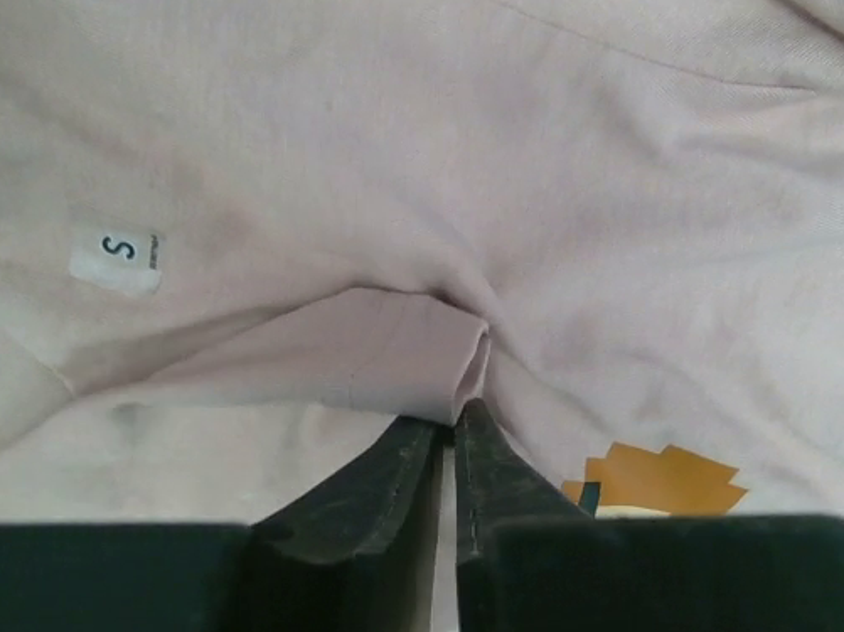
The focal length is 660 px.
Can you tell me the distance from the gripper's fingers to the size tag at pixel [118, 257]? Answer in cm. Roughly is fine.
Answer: About 9 cm straight-line.
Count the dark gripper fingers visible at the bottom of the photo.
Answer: There are two dark gripper fingers.
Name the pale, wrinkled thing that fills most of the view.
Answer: A piece of fabric
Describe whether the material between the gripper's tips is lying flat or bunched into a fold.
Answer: It is bunched into a raised fold.
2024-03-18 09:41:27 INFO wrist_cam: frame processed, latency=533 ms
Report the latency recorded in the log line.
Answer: 533 ms
